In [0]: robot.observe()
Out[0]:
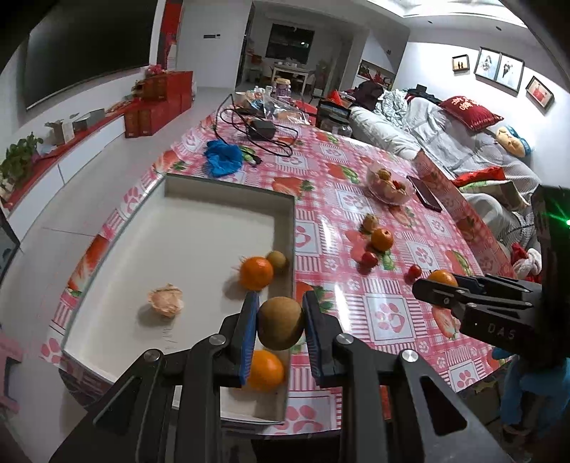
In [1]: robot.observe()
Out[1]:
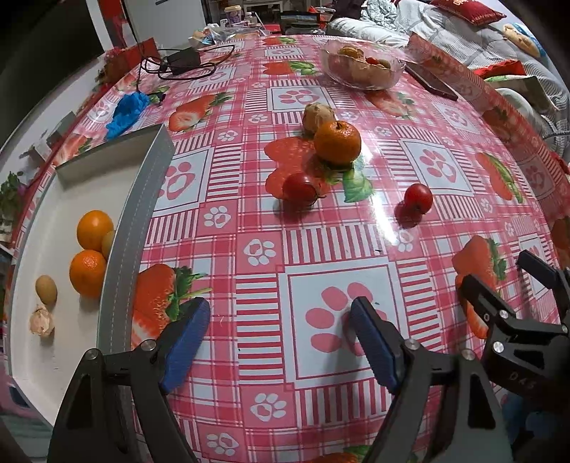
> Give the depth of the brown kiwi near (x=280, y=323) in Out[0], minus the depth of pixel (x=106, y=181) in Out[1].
-3.3 inches
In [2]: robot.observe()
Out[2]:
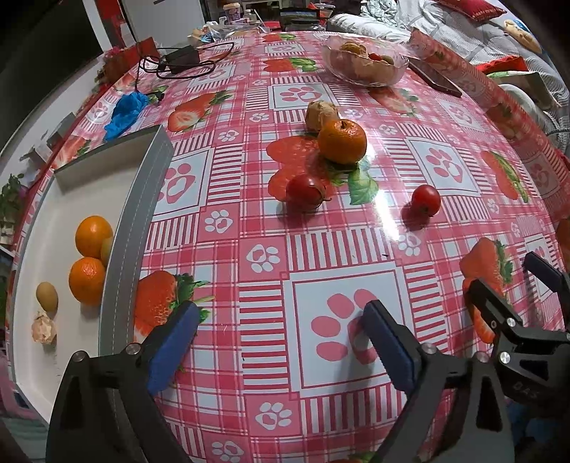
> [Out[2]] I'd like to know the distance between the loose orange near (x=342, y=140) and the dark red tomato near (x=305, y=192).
Roughly 2.0 inches
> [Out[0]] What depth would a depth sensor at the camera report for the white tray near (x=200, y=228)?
Roughly 11.1 inches
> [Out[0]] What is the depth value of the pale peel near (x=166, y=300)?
Roughly 7.1 inches
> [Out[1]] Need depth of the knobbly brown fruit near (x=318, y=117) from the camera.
Roughly 6.6 inches
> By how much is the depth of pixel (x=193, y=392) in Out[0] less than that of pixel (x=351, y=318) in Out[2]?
2.5 inches
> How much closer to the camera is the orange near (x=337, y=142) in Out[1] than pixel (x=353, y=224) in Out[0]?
8.5 inches
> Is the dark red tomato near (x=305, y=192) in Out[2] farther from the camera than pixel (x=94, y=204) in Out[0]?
No
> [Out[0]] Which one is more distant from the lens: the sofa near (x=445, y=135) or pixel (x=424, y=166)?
The sofa near (x=445, y=135)
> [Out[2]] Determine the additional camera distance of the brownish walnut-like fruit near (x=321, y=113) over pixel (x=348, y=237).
Roughly 1.0 inches
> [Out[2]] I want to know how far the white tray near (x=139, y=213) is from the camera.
Roughly 5.3 inches
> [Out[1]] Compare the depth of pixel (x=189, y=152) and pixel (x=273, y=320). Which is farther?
Pixel (x=189, y=152)
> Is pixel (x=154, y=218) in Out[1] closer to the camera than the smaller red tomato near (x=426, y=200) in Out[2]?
No
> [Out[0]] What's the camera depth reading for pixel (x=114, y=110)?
Roughly 55.2 inches
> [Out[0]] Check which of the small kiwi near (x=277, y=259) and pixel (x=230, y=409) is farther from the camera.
The small kiwi near (x=277, y=259)
